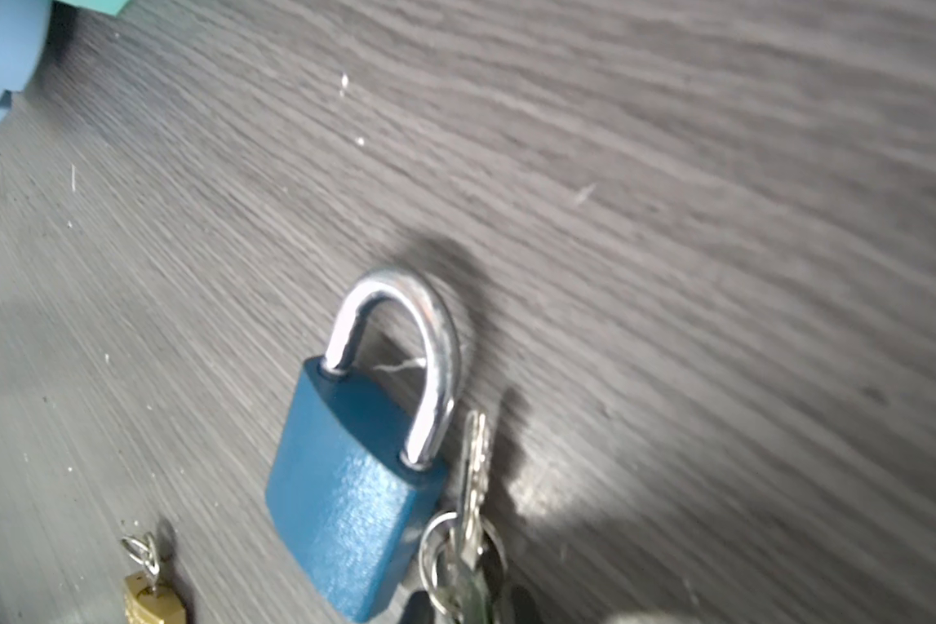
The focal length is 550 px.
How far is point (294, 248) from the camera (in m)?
0.130
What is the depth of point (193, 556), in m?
0.174
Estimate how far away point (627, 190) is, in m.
0.080
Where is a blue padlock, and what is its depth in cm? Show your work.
Position in the image: (357, 476)
Edge pixels: (323, 595), (417, 274)
Span in pixels = √((417 − 323)² + (595 − 274)²) = 334 px
Real span ≈ 6.4 cm
Distance = focal length × real span / span in pixels = 550 × 6.4 / 334 = 10.5 cm
